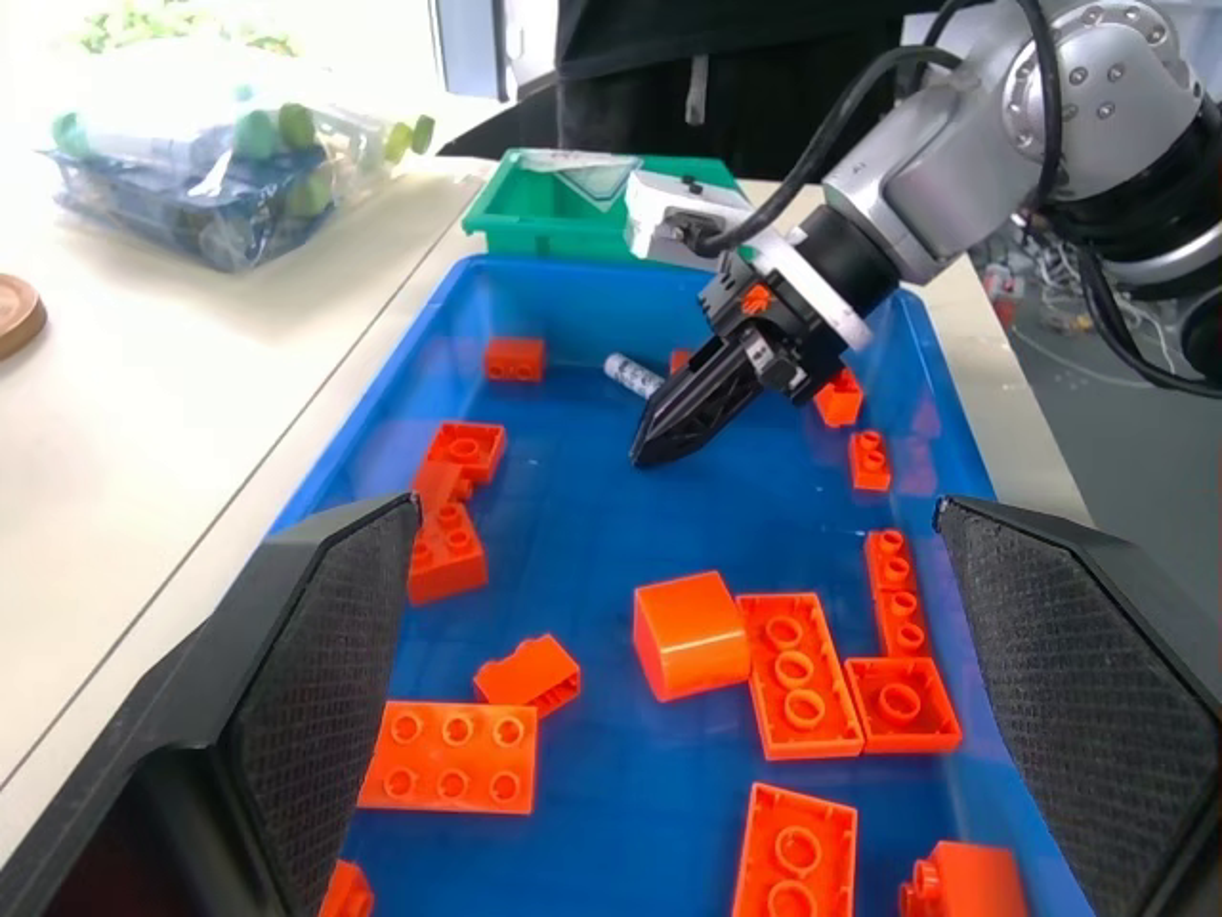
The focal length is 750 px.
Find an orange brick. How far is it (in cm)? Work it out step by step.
Location: (443, 755)
Edge pixels: (446, 811), (450, 704)
Span in the image = √((450 − 446)² + (811 − 704)²) = 107 px
Physical span ≈ 2.9 cm
Depth = focal length × physical span ÷ span in the image = 750 × 2.9 ÷ 107 = 20.3 cm
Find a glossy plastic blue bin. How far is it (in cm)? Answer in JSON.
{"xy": [634, 830], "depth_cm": 21.6}
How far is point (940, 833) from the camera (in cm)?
21.5
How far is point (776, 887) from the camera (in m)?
0.19
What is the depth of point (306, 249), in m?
0.52
